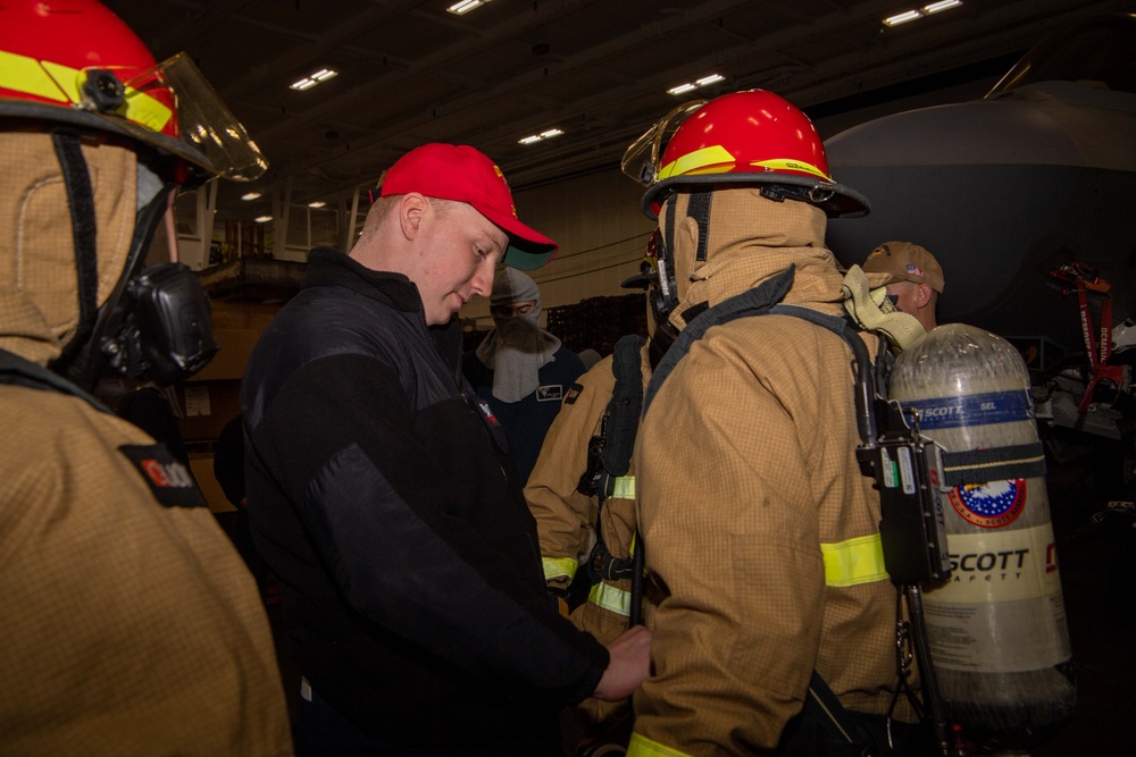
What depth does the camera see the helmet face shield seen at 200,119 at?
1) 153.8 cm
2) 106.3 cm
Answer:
2
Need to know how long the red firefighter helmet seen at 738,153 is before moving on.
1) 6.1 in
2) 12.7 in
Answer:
2
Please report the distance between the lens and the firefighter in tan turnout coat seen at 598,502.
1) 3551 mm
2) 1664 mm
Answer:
2
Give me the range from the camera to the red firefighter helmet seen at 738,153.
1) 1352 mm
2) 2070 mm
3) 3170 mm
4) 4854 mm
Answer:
1
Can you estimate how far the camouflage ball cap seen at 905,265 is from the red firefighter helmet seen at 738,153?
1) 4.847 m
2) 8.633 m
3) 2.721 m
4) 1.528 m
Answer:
4
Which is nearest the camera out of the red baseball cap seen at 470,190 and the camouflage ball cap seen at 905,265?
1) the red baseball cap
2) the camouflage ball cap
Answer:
1
